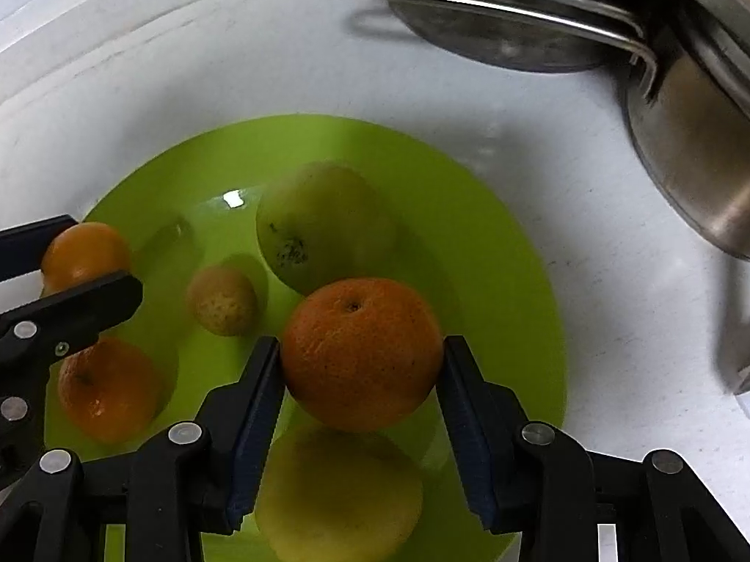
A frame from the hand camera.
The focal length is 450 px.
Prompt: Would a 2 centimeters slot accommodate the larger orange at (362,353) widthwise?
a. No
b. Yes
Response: a

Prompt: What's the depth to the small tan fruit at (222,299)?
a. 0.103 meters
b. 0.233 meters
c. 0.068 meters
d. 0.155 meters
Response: d

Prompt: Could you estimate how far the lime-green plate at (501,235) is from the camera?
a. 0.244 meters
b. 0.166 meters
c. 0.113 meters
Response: b

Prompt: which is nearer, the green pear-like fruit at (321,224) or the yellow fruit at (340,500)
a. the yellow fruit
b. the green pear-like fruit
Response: a

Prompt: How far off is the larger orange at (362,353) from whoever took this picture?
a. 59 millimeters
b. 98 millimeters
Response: b

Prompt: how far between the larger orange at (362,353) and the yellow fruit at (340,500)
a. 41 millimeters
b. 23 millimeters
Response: a

